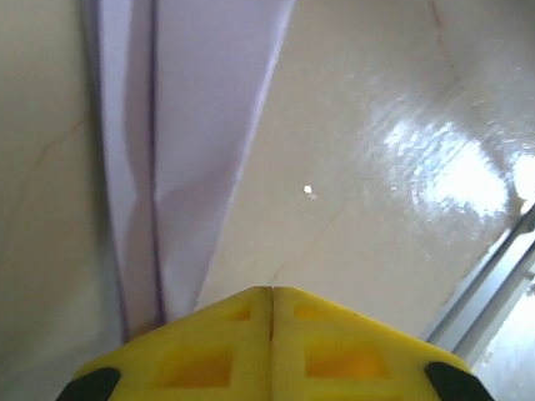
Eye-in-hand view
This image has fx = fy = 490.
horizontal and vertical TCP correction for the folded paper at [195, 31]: Left by 1 cm; up by 5 cm
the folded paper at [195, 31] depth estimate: 8 cm
